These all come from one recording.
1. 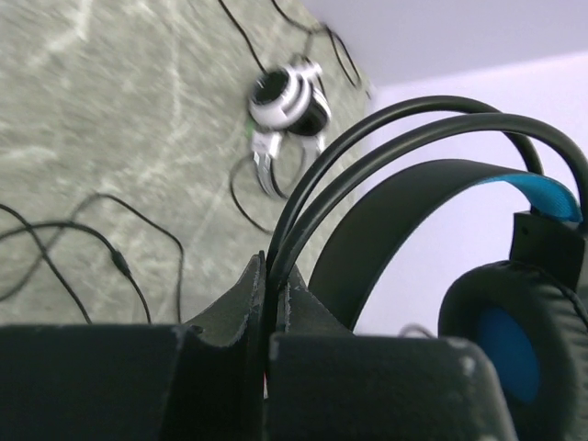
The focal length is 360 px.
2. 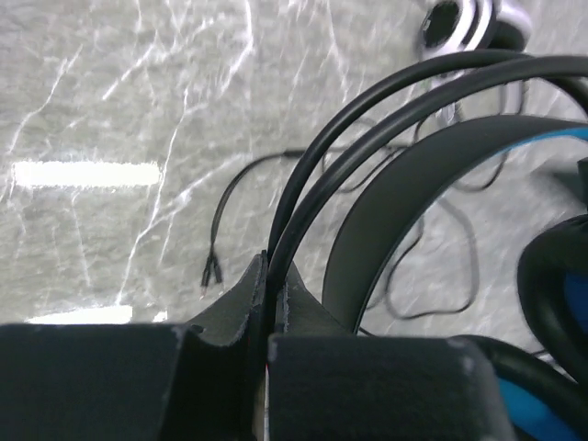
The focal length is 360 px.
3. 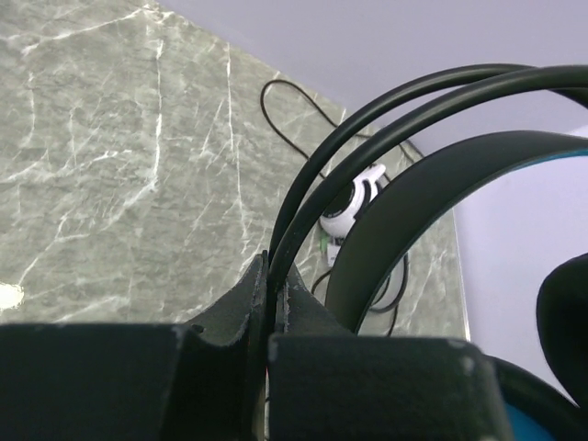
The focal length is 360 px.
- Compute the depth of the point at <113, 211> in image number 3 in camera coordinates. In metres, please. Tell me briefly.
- About 0.378 m.
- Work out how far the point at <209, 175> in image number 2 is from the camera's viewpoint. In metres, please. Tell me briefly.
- It's roughly 0.416 m from the lens.
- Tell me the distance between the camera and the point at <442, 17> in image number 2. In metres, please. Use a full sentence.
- The point at <442, 17> in image number 2 sits about 0.450 m away.
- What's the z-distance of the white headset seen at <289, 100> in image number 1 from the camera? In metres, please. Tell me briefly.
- It's 0.512 m away.
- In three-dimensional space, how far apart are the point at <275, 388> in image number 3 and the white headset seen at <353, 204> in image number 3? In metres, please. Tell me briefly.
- approx 0.461 m
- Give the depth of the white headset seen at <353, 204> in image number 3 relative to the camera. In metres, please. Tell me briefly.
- Maybe 0.483 m.
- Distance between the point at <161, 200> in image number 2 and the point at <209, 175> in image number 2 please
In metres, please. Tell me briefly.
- Roughly 0.061 m.
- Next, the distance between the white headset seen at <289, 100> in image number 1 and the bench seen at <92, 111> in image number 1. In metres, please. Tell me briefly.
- 0.252 m
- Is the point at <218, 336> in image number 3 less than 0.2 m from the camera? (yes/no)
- Yes.
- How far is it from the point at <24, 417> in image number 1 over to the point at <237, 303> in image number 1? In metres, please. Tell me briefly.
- roughly 0.066 m
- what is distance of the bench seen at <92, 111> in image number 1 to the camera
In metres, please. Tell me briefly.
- Looks like 0.385 m.
